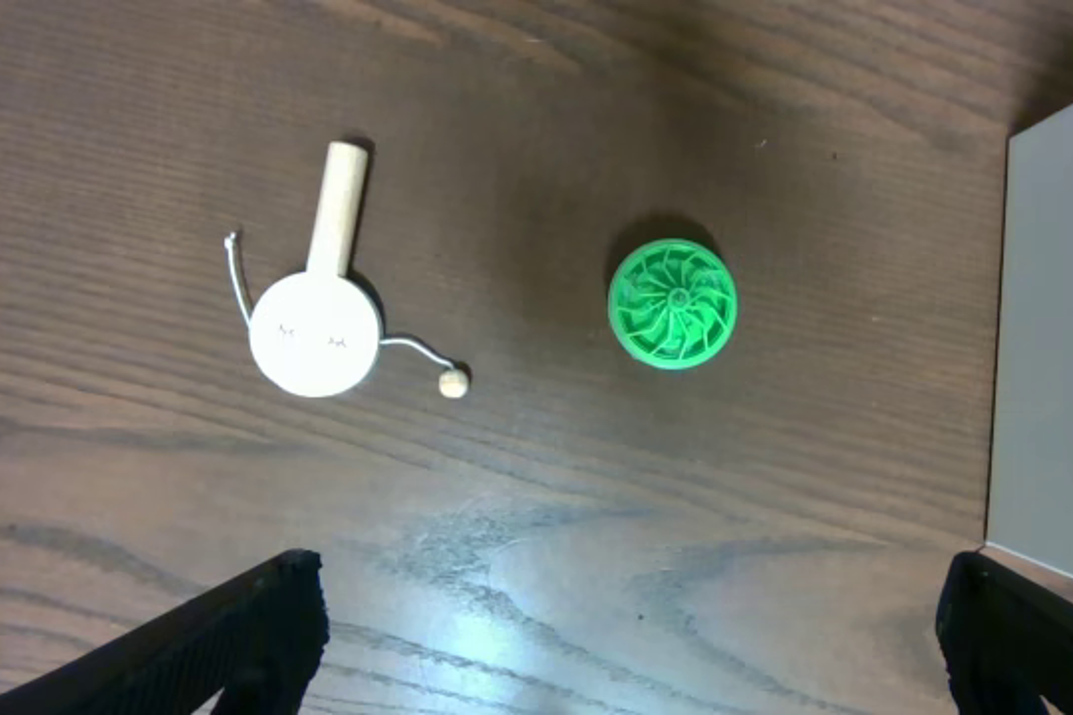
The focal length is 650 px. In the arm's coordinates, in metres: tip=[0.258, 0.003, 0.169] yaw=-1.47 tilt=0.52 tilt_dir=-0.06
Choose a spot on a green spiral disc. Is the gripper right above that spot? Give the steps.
Green spiral disc: at (672, 294)
Spot straight below the gripper: (579, 462)
Gap right in the image ≈ 0.034 m
Gap up in the image ≈ 0.068 m
Image right, in the arm's axes = (cos(yaw), sin(yaw)) = (cos(-1.47), sin(-1.47)) = (0.101, -0.995)
Image up, in the arm's axes = (-sin(yaw), cos(yaw)) = (0.995, 0.101)
Move = gap right · image right + gap up · image up = 0.034 · (0.101, -0.995) + 0.068 · (0.995, 0.101) = (0.071, -0.027) m
Goal = tip + move = (0.258, 0.003) + (0.071, -0.027) = (0.329, -0.024) m
Length of the move = √(0.071² + (-0.027)²) = 0.076 m
Lined up (within 0.02 m)? 0.076 ≥ 0.02, so no
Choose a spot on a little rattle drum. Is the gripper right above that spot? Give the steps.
Little rattle drum: at (314, 324)
Spot straight below the gripper: (579, 462)
Gap right in the image ≈ -0.108 m
Gap up in the image ≈ 0.055 m
Image right, in the arm's axes = (cos(yaw), sin(yaw)) = (cos(-1.47), sin(-1.47)) = (0.101, -0.995)
Image up, in the arm's axes = (-sin(yaw), cos(yaw)) = (0.995, 0.101)
Move = gap right · image right + gap up · image up = -0.108 · (0.101, -0.995) + 0.055 · (0.995, 0.101) = (0.044, 0.113) m
Goal = tip + move = (0.258, 0.003) + (0.044, 0.113) = (0.302, 0.116) m
Length of the move = √(0.044² + 0.113²) = 0.121 m
Lined up (within 0.02 m)? 0.121 ≥ 0.02, so no
